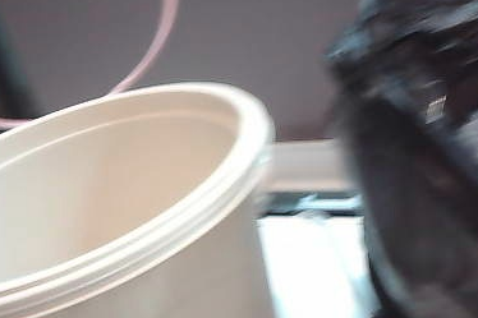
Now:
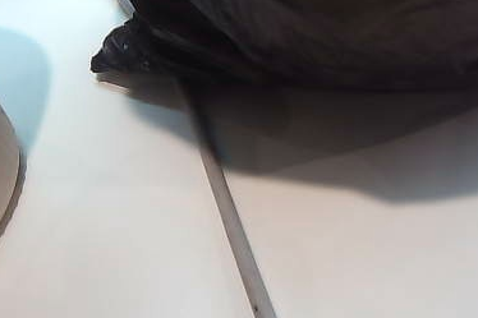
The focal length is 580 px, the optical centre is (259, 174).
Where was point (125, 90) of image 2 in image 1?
out of view
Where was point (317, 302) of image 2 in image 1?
out of view
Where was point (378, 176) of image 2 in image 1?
out of view
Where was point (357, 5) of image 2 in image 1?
out of view
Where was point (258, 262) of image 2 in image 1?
out of view
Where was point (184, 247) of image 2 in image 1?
out of view
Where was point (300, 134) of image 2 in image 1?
out of view
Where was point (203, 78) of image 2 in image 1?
out of view
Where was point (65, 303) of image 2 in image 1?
out of view
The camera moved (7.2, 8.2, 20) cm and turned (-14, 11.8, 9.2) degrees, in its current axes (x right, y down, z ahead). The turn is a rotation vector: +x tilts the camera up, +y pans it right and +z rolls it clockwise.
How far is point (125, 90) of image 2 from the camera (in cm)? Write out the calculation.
In image 1: out of view, so can't triangulate
Estimated depth ≈ 32.5 cm
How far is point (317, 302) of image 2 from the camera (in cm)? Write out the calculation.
In image 1: out of view, so can't triangulate
Estimated depth ≈ 20.1 cm
